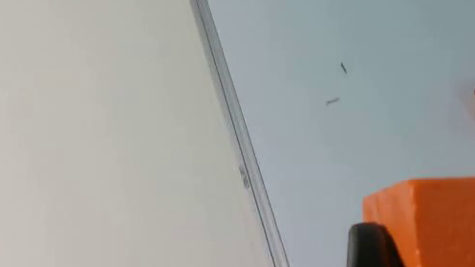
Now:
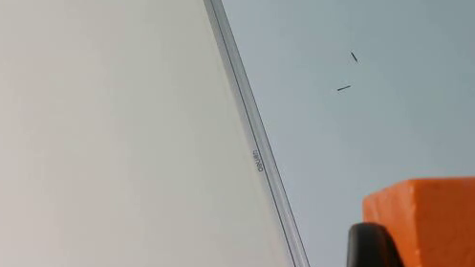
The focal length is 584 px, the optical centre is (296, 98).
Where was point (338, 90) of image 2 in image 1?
[327, 103]
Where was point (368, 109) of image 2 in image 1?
[355, 121]
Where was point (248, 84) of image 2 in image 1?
[235, 93]
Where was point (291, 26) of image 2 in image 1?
[279, 32]
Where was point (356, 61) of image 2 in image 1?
[345, 72]
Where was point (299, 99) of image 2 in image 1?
[286, 109]
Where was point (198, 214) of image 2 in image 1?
[180, 229]
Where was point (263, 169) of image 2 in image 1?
[247, 183]
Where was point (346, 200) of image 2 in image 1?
[330, 217]
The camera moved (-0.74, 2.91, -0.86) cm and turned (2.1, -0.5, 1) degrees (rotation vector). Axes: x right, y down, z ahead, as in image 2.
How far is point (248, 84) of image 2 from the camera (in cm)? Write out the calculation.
Match in image 1: (235, 93)
Lens distortion: small
With the camera's turn undone = (235, 93) rotated by (-2.1, 0.5, -1) degrees = (240, 115)
Shift in y = 115 − 84 = 31 px
Pixels from centre = 115 − 98 = 17 px
Depth = (focal length × move down − pixels from centre × move ahead) ÷ shift = (584 × 2.91 − 17 × (-0.86)) ÷ 31 = (1699.44 − (-14.62)) ÷ 31 = 1714.06 ÷ 31 = 55.3 cm
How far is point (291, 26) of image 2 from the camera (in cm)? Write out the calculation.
Match in image 1: (279, 32)
Lens distortion: small
With the camera's turn undone = (279, 32) rotated by (-2.1, 0.5, -1) degrees = (283, 54)
Shift in y = 54 − 26 = 28 px
Pixels from centre = 54 − 98 = -44 px
Depth = (focal length × move down − pixels from centre × move ahead) ÷ shift = (584 × 2.91 − (-44) × (-0.86)) ÷ 28 = (1699.44 − 37.84) ÷ 28 = 1661.6 ÷ 28 = 59.3 cm
